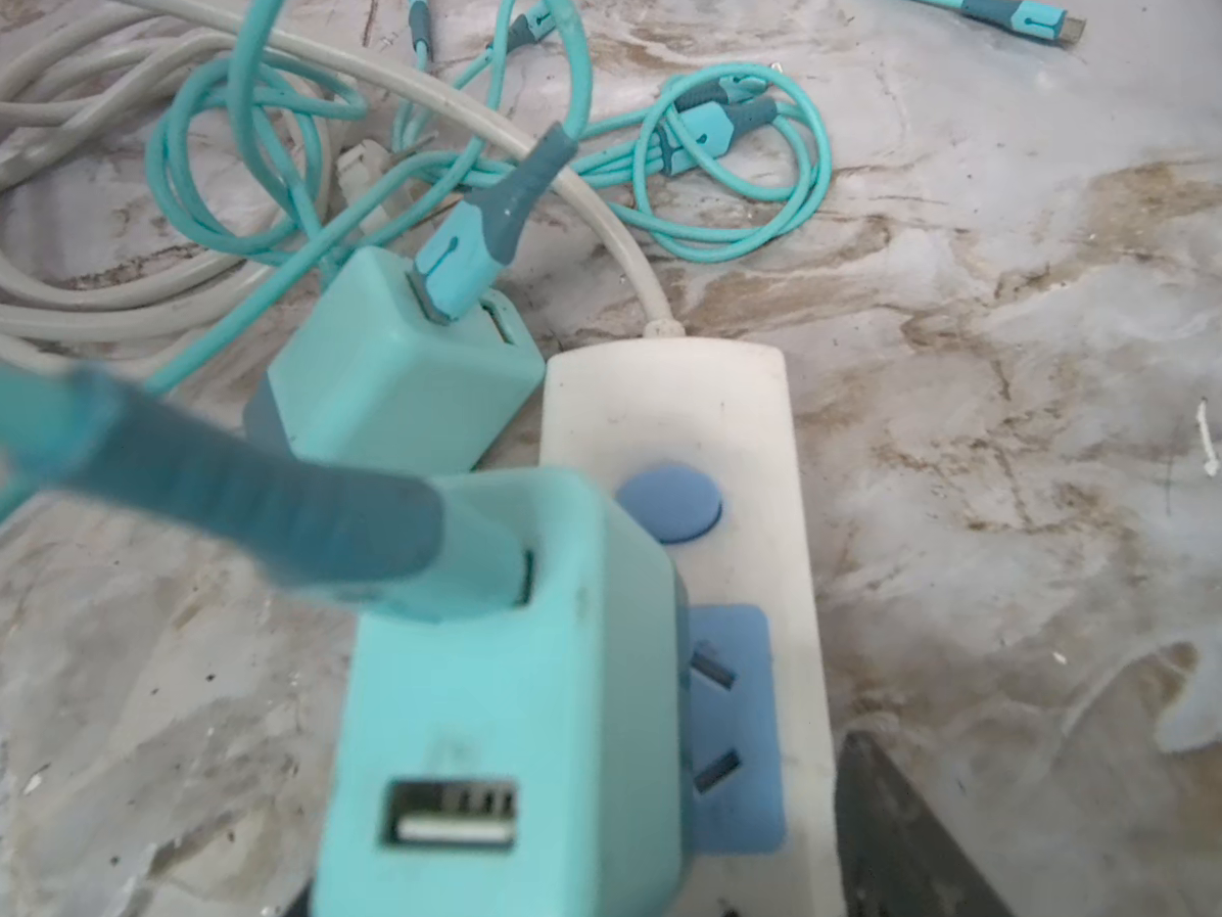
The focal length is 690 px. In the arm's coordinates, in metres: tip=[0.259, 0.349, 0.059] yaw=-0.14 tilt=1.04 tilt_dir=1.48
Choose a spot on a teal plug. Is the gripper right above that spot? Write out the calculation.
Teal plug: at (520, 779)
Where the gripper would land: (649, 771)
Gap right in the picture ≈ -0.008 m
Gap up in the picture ≈ -0.004 m
Picture right, in the arm's axes = (cos(yaw), sin(yaw)) = (cos(-0.14), sin(-0.14)) = (0.990, -0.140)
Picture up, in the arm's axes = (-sin(yaw), cos(yaw)) = (0.140, 0.990)
Move = gap right × picture right + gap up × picture up = -0.008 × (0.990, -0.140) + (-0.004) × (0.140, 0.990) = (-0.008, -0.003) m
Goal = tip + move = (0.259, 0.349) + (-0.008, -0.003) = (0.251, 0.346) m
Length of the move = √((-0.008)² + (-0.003)²) = 0.009 m
Lined up (within 0.02 m)? 0.009 < 0.02, so yes
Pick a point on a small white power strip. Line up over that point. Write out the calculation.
Small white power strip: at (676, 407)
Where the gripper would land: (649, 771)
Gap right in the picture ≈ 0.005 m
Gap up in the picture ≈ 0.061 m
Picture right, in the arm's axes = (cos(yaw), sin(yaw)) = (cos(-0.14), sin(-0.14)) = (0.990, -0.140)
Picture up, in the arm's axes = (-sin(yaw), cos(yaw)) = (0.140, 0.990)
Move = gap right × picture right + gap up × picture up = 0.005 × (0.990, -0.140) + 0.061 × (0.140, 0.990) = (0.013, 0.060) m
Goal = tip + move = (0.259, 0.349) + (0.013, 0.060) = (0.272, 0.409) m
Length of the move = √(0.013² + 0.060²) = 0.061 m
Lined up before the move (within 0.02 m)? 0.061 ≥ 0.02, so no
